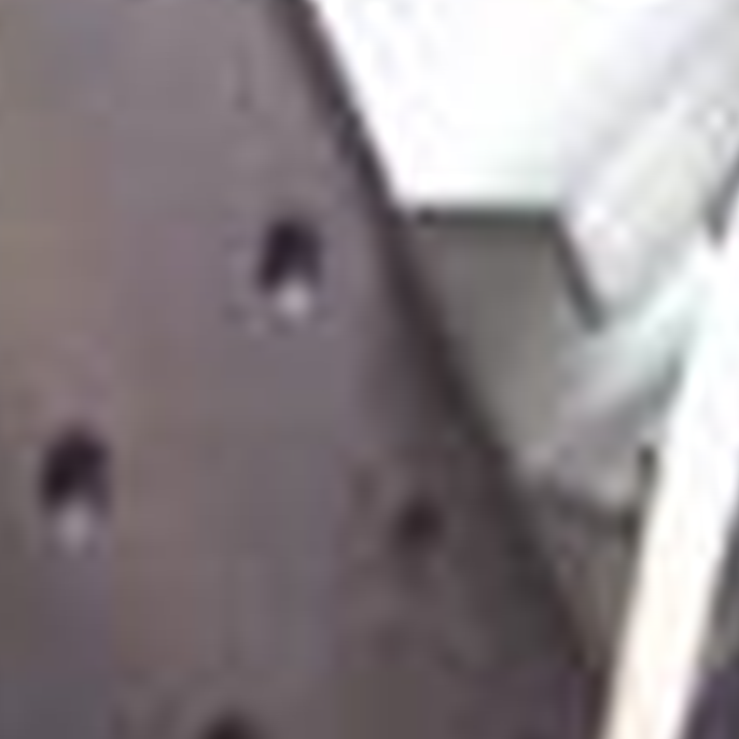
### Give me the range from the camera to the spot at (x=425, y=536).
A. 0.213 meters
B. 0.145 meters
B

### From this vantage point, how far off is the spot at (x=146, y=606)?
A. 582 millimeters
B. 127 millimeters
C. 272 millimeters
B

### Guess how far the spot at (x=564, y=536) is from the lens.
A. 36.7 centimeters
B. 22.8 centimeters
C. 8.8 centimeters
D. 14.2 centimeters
D

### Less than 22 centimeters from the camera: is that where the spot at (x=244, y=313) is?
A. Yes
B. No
A

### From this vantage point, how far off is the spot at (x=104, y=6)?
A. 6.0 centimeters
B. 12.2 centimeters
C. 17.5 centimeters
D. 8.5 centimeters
B

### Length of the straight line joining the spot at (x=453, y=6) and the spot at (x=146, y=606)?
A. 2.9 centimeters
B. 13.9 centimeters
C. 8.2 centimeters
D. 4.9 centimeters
D

